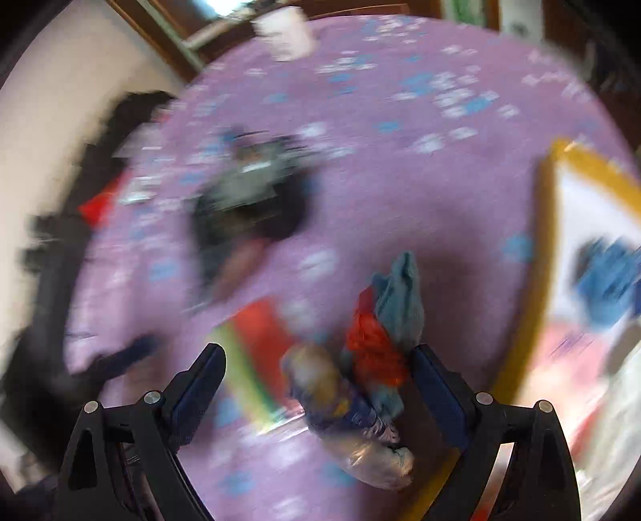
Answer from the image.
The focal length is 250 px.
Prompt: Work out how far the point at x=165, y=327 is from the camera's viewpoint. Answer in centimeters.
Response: Around 20.3 cm.

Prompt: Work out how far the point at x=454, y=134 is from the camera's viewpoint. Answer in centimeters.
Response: Around 16.5 cm.

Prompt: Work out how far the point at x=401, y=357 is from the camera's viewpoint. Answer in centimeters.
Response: Around 10.6 cm.

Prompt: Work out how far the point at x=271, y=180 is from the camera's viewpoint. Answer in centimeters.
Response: Around 13.7 cm.

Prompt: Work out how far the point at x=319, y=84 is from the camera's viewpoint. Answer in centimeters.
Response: Around 25.4 cm.

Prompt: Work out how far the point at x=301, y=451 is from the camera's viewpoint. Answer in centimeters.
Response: Around 13.0 cm.

